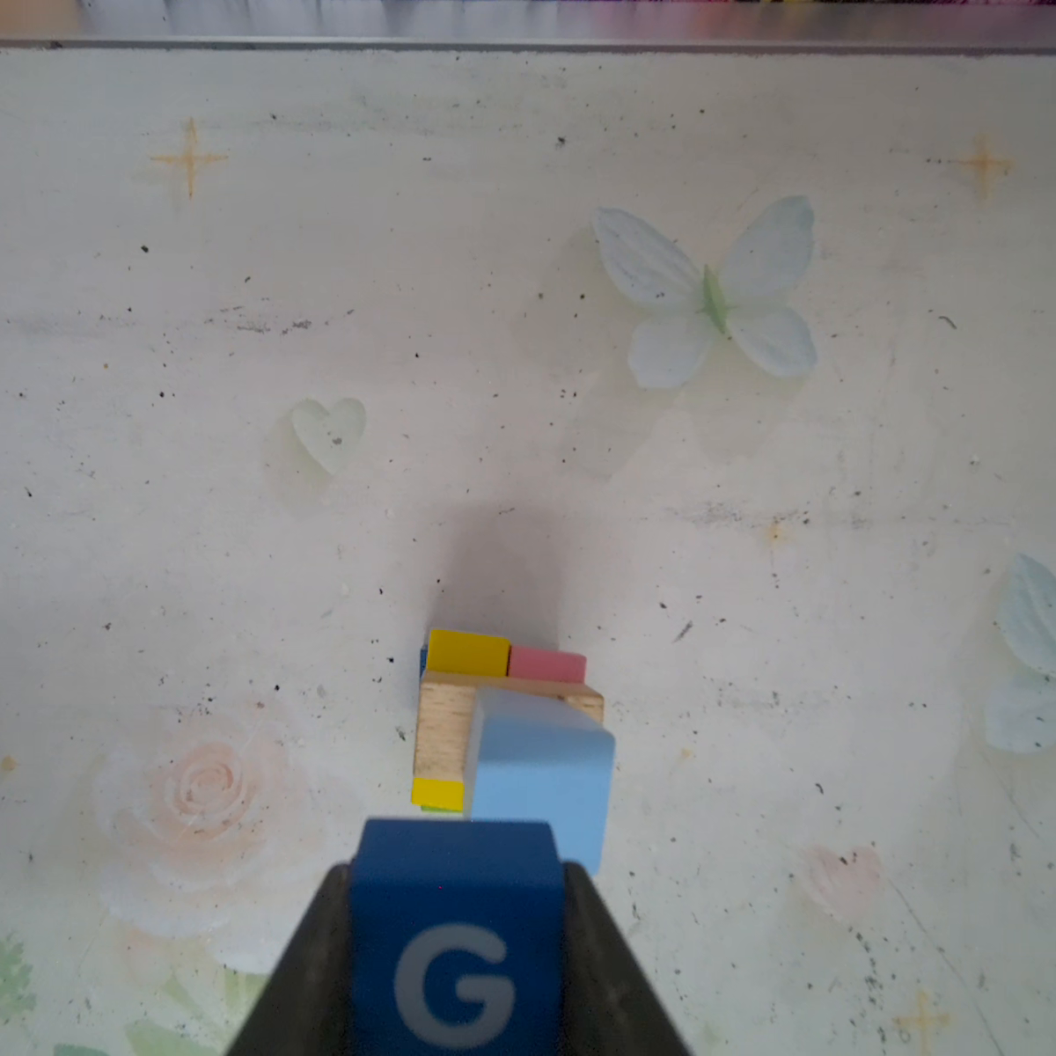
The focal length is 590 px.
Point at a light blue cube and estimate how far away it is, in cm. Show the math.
Pixel: (539, 753)
Endpoints: (466, 766), (608, 792)
Size in the image = sqrt((608 - 466)^2 + (792 - 766)^2) = 144 px
True size ≈ 3.2 cm
Depth = focal length * true size / size in the image = 590 * 3.2 / 144 = 13.1 cm
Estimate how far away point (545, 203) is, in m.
0.278
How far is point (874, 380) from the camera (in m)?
0.276
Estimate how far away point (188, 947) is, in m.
0.256
